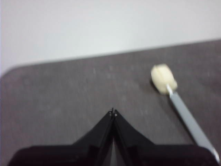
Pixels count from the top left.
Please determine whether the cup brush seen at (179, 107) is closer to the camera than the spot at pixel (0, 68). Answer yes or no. Yes
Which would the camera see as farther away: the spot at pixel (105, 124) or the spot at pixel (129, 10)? The spot at pixel (129, 10)
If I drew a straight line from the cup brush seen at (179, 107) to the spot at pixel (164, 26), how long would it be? Roughly 54.3 cm
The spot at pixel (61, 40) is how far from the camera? Roughly 70.2 cm
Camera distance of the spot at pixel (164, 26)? Roughly 74.4 cm
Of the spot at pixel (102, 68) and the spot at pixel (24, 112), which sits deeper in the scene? The spot at pixel (102, 68)
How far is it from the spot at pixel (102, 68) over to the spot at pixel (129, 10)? Roughly 30.0 cm
